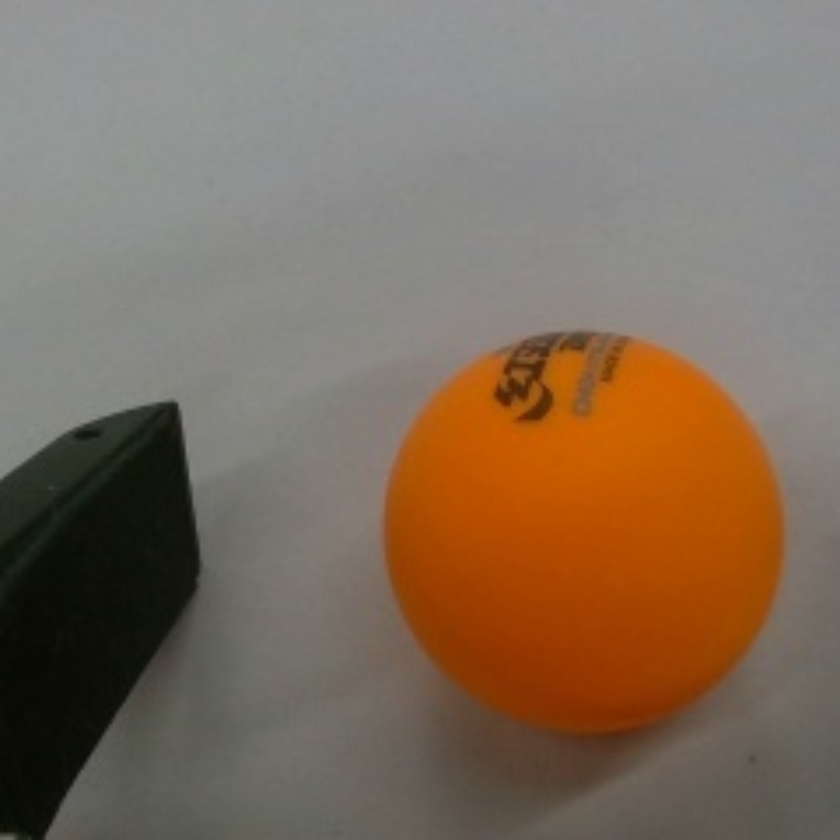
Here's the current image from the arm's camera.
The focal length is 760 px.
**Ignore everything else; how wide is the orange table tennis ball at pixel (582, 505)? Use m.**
0.037 meters

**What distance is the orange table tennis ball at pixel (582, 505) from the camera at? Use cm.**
6.3 centimeters

